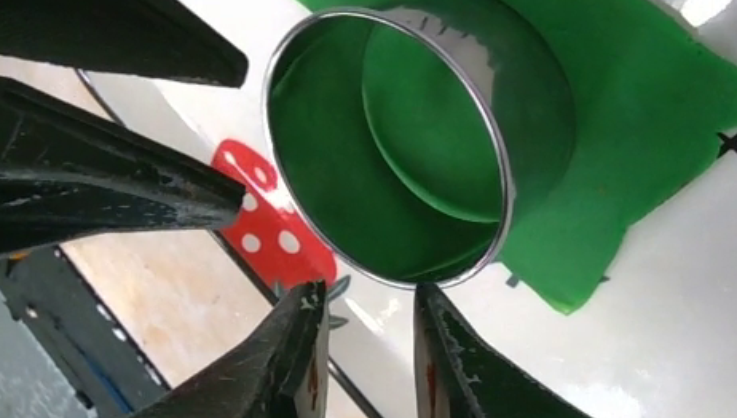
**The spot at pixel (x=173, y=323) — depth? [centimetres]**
36.2 cm, roughly.

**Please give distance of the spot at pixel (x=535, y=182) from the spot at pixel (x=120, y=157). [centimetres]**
Best guess: 8.9 cm.

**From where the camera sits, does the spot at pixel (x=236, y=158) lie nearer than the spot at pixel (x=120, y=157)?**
no

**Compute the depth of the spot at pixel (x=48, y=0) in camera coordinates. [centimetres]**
I'd say 12.2 cm.

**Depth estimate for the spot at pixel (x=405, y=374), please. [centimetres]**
That's 24.8 cm.

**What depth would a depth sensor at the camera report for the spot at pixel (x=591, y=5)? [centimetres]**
The camera is 14.9 cm from the spot at pixel (x=591, y=5).

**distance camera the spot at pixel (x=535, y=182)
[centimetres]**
Depth: 15.7 cm.

